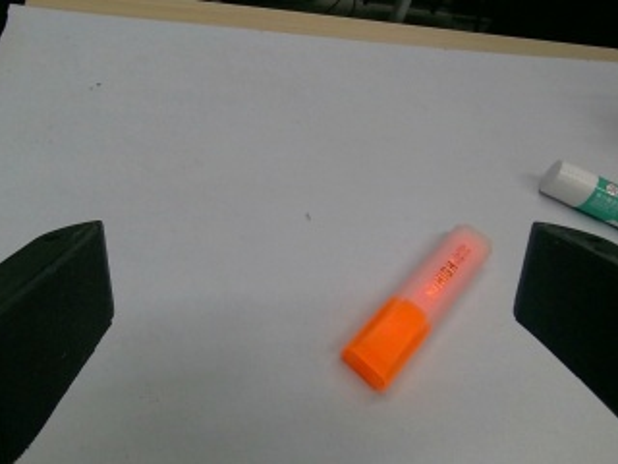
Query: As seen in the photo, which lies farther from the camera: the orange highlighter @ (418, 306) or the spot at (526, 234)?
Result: The spot at (526, 234) is deeper.
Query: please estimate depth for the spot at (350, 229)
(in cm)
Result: Its depth is about 24.6 centimetres.
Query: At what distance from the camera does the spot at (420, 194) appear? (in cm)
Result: 28.2 centimetres, roughly.
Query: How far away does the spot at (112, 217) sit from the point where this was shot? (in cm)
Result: Close to 20.9 centimetres.
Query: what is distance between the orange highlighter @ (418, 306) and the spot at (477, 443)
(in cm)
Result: It comes to 6.3 centimetres.
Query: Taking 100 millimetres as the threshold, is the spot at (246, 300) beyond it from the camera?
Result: yes
